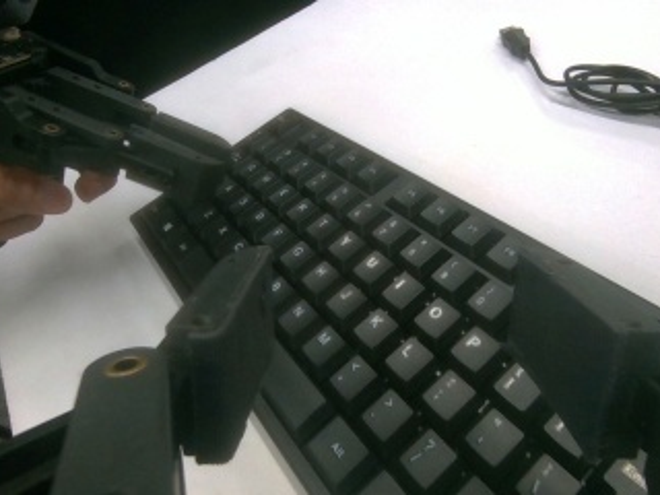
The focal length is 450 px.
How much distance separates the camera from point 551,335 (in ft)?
0.270

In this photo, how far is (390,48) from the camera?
1.220ft

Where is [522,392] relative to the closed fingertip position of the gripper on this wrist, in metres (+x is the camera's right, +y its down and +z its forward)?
(0.047, 0.040, 0.028)

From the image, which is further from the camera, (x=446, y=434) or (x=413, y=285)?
(x=413, y=285)

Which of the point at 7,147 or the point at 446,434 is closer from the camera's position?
the point at 446,434

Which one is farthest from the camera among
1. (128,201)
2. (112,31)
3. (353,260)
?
(112,31)

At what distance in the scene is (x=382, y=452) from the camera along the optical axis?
0.144 meters

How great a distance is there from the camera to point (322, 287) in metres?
0.193

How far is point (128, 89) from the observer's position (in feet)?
0.791

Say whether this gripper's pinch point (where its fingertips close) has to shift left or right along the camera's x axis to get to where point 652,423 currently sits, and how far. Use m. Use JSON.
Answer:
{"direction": "right", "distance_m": 0.035}

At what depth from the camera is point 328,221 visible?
0.715 feet

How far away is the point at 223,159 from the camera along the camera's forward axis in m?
0.233

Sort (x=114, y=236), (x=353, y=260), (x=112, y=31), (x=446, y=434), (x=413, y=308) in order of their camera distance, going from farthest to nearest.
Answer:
(x=112, y=31)
(x=114, y=236)
(x=353, y=260)
(x=413, y=308)
(x=446, y=434)

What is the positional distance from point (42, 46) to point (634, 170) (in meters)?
0.297

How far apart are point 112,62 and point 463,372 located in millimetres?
481

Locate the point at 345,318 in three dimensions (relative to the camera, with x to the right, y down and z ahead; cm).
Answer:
(0.6, 2.8, 17.9)

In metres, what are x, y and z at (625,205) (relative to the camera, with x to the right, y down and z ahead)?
(0.139, -0.020, 0.203)

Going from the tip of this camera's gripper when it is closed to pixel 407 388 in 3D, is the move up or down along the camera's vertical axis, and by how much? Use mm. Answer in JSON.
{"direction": "down", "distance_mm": 42}

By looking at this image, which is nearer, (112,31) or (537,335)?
(537,335)

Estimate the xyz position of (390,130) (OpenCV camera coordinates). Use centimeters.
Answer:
(4.0, -7.7, 29.3)

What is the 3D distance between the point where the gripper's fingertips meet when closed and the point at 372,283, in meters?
0.075

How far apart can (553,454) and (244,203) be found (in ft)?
0.609

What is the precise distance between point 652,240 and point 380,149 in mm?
156

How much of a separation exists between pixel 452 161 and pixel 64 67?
0.210m

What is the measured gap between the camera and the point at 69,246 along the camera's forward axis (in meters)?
0.303

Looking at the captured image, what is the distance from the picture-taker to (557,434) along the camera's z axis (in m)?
0.129

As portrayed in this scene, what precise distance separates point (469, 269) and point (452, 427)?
2.47 inches
